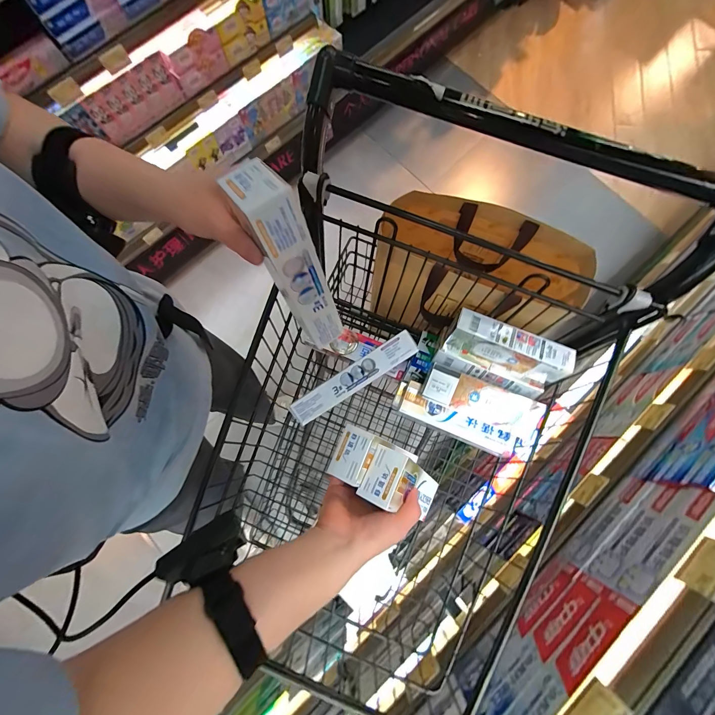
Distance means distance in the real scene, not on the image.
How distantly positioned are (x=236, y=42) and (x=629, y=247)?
1.88 metres

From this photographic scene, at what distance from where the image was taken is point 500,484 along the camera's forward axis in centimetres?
86.0

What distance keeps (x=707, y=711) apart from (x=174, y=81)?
5.182ft

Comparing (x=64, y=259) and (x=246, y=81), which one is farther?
(x=246, y=81)

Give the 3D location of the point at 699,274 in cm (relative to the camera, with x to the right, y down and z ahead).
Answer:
(37.2, -9.0, 34.7)

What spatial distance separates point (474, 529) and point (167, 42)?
5.229ft

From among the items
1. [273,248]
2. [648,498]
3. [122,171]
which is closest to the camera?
[273,248]

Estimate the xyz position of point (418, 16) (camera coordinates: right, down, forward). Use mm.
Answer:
(294, -1627, 1525)

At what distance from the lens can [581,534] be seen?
527 millimetres

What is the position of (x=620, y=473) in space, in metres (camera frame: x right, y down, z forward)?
(0.465, 0.205, 0.564)

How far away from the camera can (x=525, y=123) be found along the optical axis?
32.8cm

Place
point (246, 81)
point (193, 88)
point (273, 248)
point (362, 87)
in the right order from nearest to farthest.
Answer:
point (273, 248)
point (362, 87)
point (193, 88)
point (246, 81)

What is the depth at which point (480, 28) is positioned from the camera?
1.87 m

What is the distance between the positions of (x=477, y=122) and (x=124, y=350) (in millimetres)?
434

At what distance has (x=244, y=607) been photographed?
0.803ft

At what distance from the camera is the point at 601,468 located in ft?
1.97

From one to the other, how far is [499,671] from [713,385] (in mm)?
612

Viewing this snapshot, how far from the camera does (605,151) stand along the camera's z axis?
1.071 feet

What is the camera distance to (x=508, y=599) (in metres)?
0.54

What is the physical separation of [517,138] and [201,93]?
115.3 cm

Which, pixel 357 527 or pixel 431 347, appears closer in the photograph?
pixel 357 527

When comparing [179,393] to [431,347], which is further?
[431,347]

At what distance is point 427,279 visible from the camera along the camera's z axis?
18.95 inches
